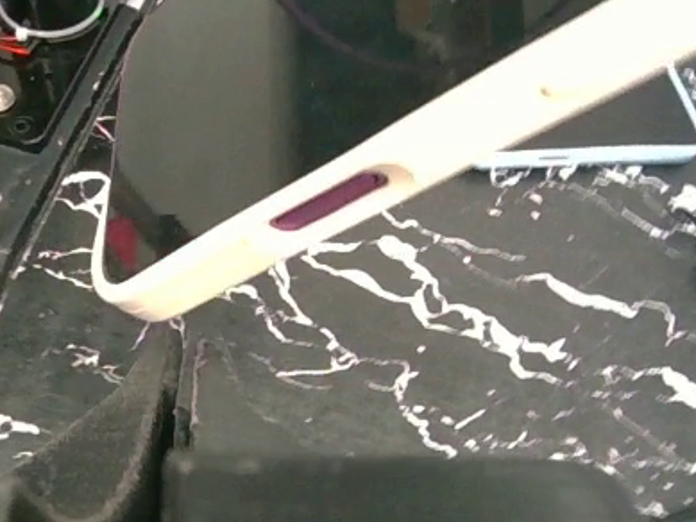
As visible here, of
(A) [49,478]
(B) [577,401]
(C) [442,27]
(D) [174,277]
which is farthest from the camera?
(B) [577,401]

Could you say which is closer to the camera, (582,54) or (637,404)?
(582,54)

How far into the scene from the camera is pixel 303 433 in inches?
14.50

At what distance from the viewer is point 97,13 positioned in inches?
17.67

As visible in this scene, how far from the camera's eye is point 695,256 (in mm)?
465

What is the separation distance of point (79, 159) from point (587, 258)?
28.6 cm

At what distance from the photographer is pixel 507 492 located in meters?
0.035

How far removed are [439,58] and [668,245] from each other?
40.6 centimetres

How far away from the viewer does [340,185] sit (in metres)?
0.101

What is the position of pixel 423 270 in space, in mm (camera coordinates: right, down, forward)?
(38, 5, 426)

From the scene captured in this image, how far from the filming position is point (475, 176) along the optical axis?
46.3cm

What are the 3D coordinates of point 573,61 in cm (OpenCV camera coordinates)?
(2.3, -2.1, 8.5)

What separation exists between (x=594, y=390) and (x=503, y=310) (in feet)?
0.192

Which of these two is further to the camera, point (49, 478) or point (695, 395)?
point (695, 395)

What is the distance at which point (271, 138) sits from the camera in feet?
0.370

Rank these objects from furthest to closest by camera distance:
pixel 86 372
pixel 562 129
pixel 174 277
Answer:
pixel 562 129
pixel 86 372
pixel 174 277

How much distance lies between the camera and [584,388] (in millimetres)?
410

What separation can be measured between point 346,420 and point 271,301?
0.072 m

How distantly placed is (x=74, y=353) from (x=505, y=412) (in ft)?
0.697

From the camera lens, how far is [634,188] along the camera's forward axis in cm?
48.1

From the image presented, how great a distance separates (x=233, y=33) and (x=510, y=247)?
33.0cm

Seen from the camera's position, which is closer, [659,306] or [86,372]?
[86,372]

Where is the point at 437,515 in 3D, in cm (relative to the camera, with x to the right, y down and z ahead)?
(0.4, 1.1, 3.3)
